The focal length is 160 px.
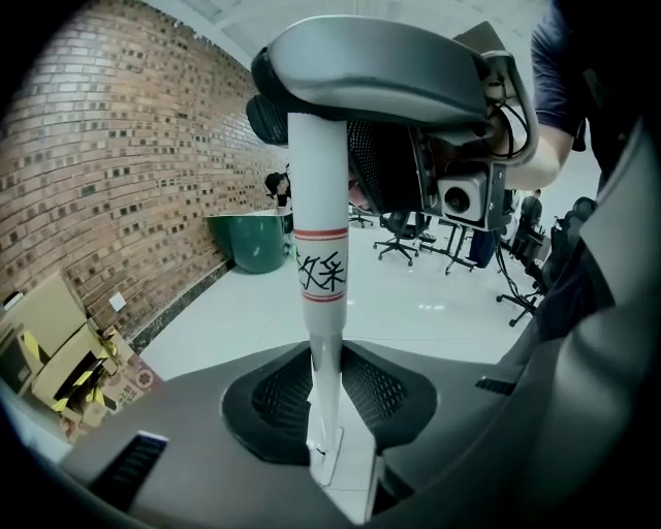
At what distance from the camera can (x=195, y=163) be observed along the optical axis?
977 millimetres

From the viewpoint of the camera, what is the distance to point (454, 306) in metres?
1.098

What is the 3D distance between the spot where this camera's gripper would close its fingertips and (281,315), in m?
1.068

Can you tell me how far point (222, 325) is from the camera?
92.5 centimetres

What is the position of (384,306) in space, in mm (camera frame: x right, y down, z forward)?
(475, 391, 1156)

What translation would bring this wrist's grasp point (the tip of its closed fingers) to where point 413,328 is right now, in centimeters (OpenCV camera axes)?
(61.1, 44.2, 83.4)

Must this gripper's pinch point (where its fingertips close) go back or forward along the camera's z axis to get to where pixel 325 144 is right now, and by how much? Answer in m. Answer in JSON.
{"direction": "back", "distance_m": 0.055}

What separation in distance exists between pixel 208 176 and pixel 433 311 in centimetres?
228.5

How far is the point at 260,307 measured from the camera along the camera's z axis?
1122 mm

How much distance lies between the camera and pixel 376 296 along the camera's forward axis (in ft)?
4.179

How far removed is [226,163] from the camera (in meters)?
1.338

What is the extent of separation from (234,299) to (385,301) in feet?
4.126

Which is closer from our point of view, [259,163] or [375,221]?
[259,163]

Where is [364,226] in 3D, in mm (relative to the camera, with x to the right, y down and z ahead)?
(869, -667, 3341)

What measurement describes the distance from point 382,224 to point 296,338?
165.7 centimetres

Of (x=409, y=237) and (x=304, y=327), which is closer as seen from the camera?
(x=304, y=327)

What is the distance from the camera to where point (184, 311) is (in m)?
0.982

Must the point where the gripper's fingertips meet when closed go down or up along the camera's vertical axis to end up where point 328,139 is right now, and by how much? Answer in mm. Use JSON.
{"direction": "up", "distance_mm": 101}

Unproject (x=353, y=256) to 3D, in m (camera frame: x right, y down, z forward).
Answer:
(0.372, -0.004, 1.965)

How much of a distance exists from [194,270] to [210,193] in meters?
0.721

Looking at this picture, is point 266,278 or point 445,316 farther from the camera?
point 266,278

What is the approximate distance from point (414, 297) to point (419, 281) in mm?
297

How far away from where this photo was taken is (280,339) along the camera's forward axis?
879 millimetres

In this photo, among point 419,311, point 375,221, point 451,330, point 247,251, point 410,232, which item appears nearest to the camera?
point 451,330

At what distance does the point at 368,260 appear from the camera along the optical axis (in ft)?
6.154

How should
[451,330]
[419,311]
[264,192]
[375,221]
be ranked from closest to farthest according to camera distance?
[451,330] → [419,311] → [264,192] → [375,221]

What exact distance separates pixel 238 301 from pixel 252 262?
0.388 metres
